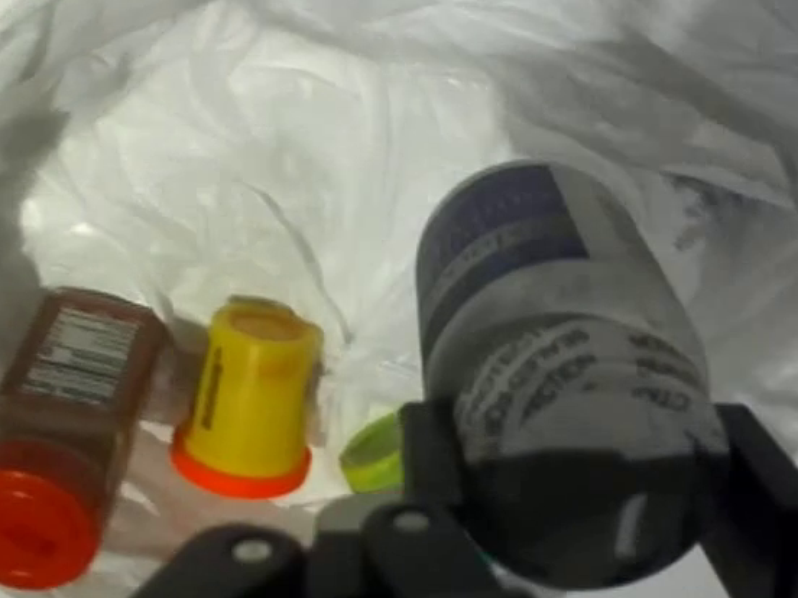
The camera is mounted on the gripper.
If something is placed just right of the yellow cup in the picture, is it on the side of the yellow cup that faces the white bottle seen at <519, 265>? yes
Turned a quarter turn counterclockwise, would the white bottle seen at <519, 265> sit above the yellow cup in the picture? yes
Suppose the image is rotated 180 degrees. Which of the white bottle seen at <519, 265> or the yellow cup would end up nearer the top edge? the yellow cup
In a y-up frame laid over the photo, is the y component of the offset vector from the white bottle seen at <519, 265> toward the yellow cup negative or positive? negative
